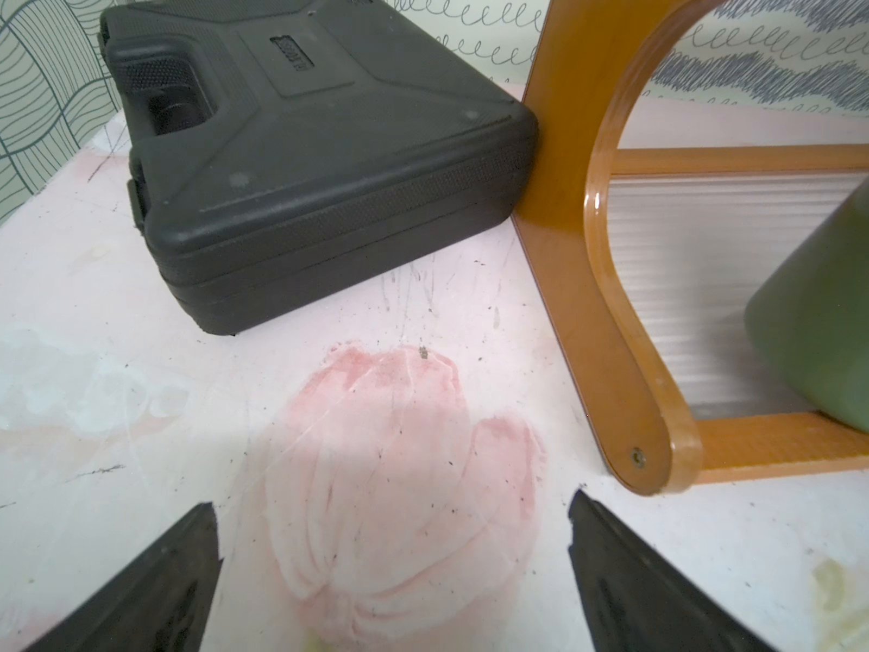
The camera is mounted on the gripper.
The left/right displacement of the green canister relative to the tool tip is 14.9 cm to the right.
To face the green canister head-on, the arm should shift in its camera frame up.
Looking down the gripper's axis, the fingertips are behind the green canister by 5.4 cm.
